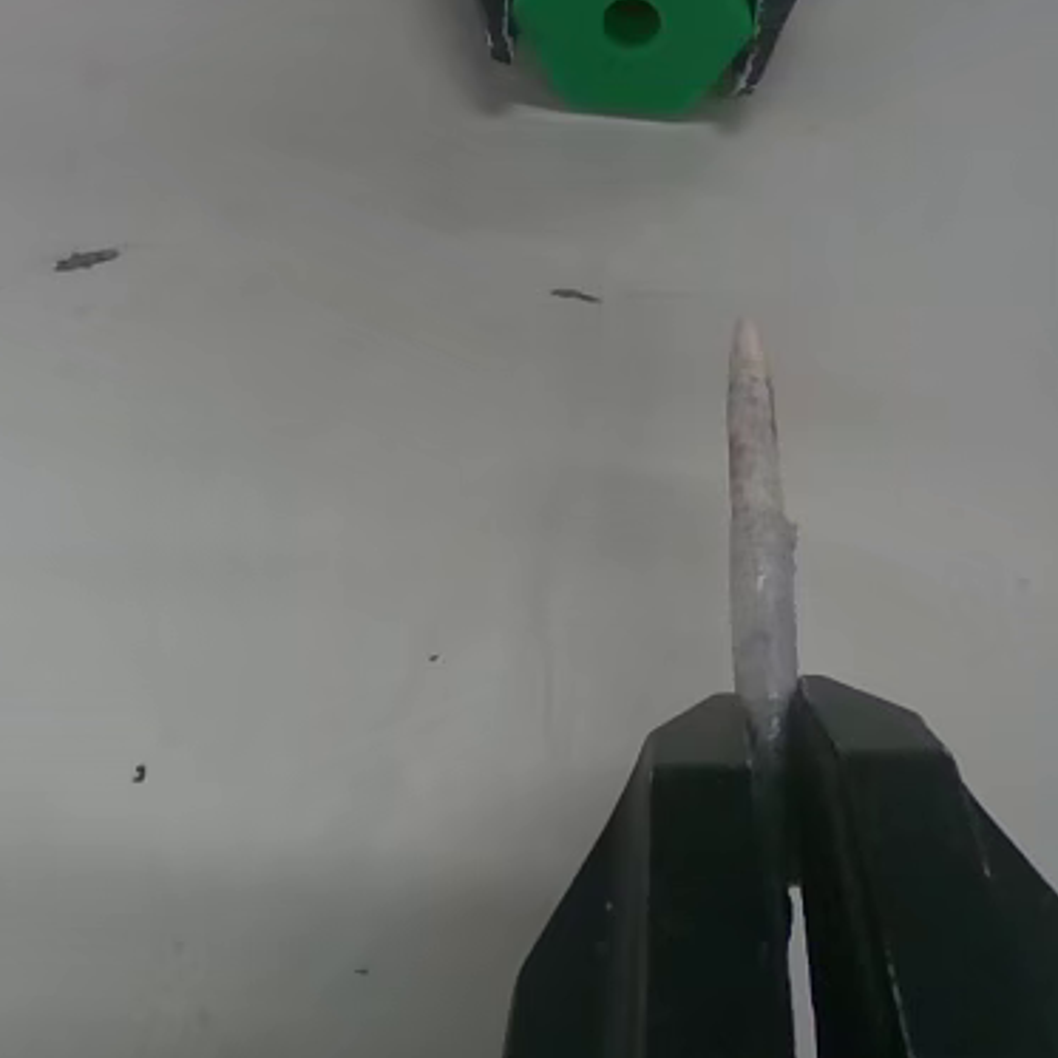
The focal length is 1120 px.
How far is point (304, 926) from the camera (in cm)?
11.2
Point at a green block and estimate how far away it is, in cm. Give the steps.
Position in the image: (631, 26)
Opposite edges: (520, 29), (750, 29)
Size in the image = 750 - 520 = 230 px
Physical size ≈ 3.0 cm
Distance = focal length * physical size / size in the image = 1120 * 3.0 / 230 = 14.6 cm
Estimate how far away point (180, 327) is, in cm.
13.6
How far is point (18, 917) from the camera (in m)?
0.11
